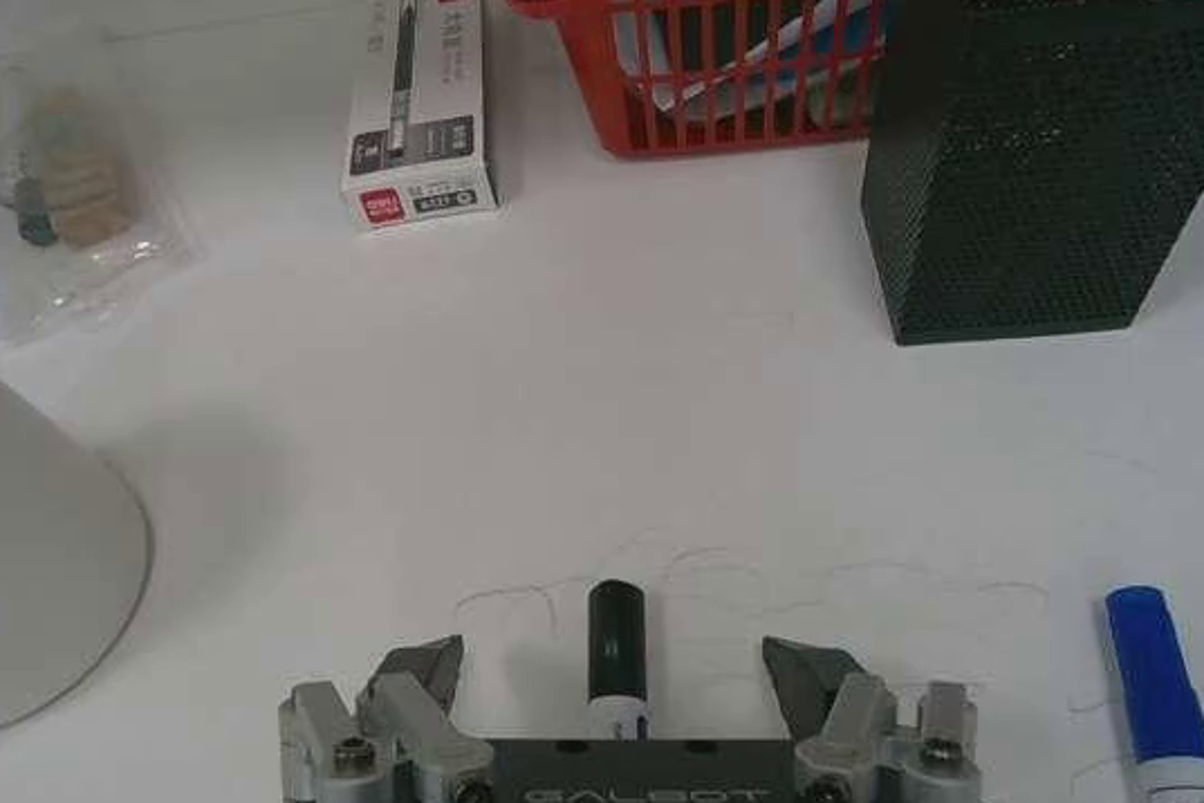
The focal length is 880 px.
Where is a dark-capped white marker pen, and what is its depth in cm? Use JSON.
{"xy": [617, 640], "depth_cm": 22.3}
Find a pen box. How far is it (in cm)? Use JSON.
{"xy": [422, 106], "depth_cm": 35.7}
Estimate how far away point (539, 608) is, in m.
0.249
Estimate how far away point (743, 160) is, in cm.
34.5
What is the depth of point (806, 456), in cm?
26.5
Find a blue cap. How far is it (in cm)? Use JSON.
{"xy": [1171, 743], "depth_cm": 19.3}
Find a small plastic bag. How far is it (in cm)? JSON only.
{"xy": [63, 196], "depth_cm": 36.8}
